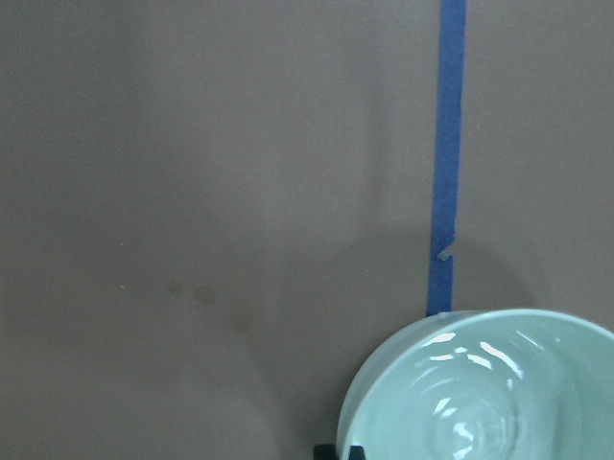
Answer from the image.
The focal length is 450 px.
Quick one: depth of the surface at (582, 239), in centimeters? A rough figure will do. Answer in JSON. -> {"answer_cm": 18}
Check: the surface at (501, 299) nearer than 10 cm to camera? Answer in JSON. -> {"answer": false}
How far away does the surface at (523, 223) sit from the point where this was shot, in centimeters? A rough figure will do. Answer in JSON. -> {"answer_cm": 18}
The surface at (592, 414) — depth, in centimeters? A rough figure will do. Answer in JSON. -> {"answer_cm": 17}
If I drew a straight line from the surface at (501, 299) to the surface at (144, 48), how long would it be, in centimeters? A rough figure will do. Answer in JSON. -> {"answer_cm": 17}
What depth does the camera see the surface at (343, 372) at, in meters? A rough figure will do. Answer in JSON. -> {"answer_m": 0.18}
